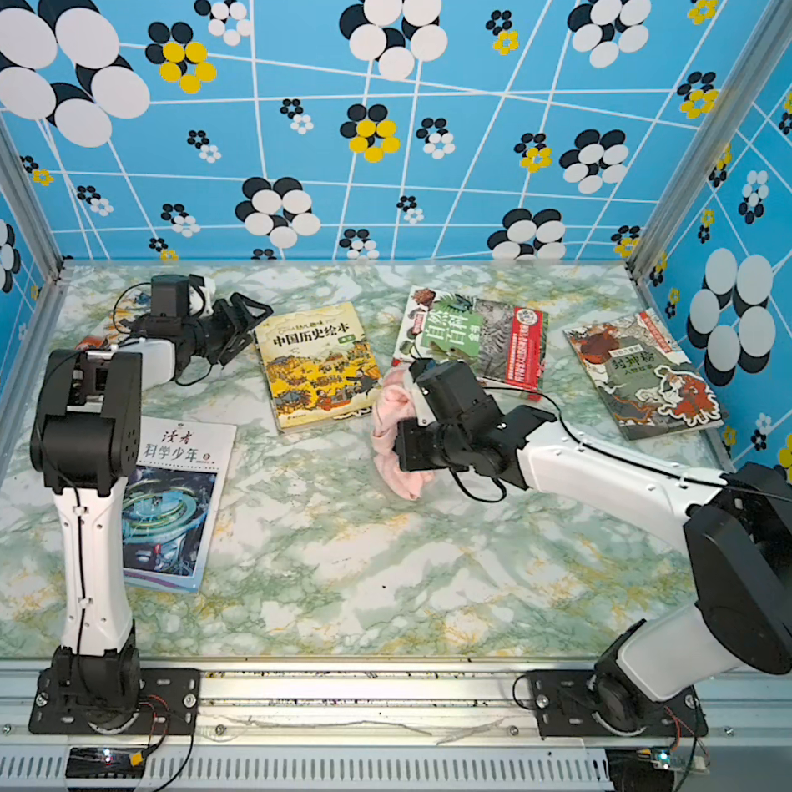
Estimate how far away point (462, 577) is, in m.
0.849
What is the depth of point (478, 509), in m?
0.911
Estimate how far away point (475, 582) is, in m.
0.842
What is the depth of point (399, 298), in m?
1.170
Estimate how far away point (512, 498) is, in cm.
92.0
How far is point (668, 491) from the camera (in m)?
0.495
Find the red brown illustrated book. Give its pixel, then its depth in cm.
(652, 390), 102.2 cm
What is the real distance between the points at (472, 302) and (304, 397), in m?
0.363
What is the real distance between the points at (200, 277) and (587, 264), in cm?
76.4
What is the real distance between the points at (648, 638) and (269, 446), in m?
0.558
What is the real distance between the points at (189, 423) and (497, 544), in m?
0.504
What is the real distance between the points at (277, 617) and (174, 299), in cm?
45.4
